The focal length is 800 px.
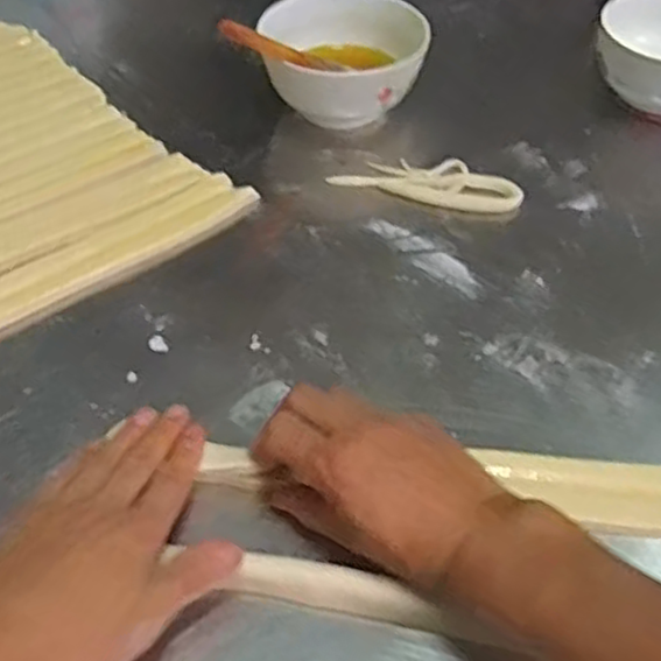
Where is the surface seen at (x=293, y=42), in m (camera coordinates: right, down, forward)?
(-0.034, -0.265, 0.726)

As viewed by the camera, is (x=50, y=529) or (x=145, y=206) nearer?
(x=50, y=529)

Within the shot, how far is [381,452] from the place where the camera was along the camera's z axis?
0.41 meters

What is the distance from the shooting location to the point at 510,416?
0.53 meters

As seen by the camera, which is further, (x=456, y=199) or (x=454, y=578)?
(x=456, y=199)

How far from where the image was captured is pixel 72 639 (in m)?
0.36

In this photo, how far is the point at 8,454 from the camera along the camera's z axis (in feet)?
1.64

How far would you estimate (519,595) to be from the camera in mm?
361

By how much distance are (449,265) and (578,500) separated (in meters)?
0.21

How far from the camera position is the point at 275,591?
1.432ft

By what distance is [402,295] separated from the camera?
1.968 feet

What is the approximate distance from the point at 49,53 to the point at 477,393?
1.885 feet

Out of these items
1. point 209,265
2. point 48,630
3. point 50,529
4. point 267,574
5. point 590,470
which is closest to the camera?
point 48,630

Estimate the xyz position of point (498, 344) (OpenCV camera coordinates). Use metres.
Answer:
(0.117, 0.009, 0.568)

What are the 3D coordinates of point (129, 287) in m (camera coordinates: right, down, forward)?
(-0.152, -0.033, 0.601)

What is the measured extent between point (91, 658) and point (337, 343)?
26.8cm

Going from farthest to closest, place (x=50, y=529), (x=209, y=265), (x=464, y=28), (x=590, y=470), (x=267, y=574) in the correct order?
(x=464, y=28) > (x=209, y=265) > (x=590, y=470) > (x=267, y=574) > (x=50, y=529)

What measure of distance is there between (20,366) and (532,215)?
41.5cm

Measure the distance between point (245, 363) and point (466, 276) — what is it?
0.597ft

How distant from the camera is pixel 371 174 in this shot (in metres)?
0.69

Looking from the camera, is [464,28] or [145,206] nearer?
[145,206]

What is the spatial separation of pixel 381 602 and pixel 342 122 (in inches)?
17.63

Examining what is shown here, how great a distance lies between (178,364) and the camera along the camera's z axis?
55.4cm
